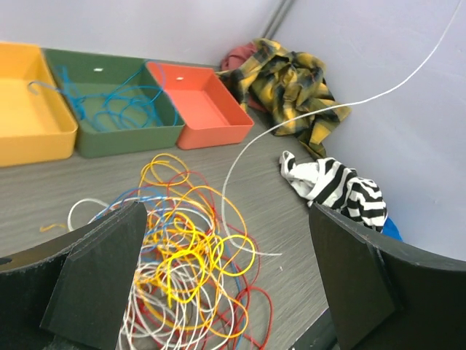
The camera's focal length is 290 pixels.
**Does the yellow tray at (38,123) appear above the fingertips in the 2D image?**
yes

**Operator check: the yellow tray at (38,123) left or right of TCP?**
left

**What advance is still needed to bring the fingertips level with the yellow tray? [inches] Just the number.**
11

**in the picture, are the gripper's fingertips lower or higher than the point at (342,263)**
higher

